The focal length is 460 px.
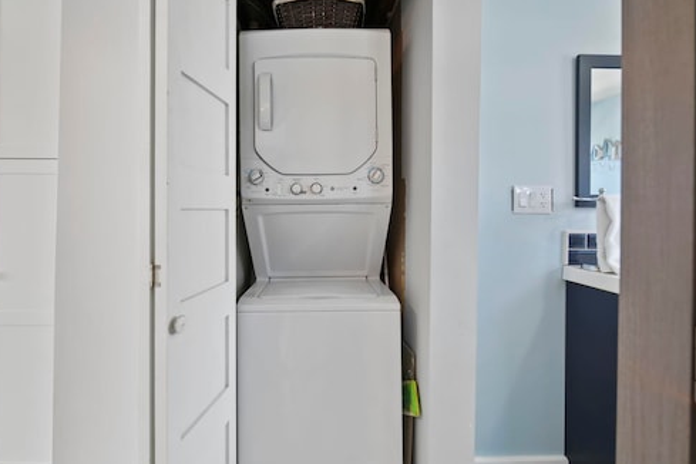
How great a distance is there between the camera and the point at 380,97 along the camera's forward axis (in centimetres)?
200

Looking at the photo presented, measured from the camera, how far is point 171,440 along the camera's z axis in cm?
118

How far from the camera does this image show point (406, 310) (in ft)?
6.81

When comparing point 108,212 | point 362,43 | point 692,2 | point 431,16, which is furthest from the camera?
point 362,43

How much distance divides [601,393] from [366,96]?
1.60 meters

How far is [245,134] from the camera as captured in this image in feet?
6.43

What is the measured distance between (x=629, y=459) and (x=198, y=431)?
45.4 inches

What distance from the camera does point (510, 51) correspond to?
2234mm

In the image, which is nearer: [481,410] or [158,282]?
[158,282]

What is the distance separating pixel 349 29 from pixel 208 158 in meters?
0.98

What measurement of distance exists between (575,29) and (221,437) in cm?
236

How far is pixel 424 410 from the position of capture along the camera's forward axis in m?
1.80

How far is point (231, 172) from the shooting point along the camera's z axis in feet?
5.46

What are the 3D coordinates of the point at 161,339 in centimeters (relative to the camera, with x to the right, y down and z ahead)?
(-47, 27, 114)

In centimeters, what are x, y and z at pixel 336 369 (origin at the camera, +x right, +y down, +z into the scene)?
(-5, 53, 180)

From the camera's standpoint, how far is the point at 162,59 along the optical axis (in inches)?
43.9

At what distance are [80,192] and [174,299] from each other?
14.2 inches

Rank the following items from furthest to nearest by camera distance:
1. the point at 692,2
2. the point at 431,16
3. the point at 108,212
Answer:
the point at 431,16, the point at 108,212, the point at 692,2

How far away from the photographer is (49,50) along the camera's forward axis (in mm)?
1820

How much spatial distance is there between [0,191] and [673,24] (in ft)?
7.37

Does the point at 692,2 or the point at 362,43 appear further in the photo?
the point at 362,43

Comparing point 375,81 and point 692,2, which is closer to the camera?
point 692,2

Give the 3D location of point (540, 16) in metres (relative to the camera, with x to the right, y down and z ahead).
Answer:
(0.92, -1.04, 2.24)
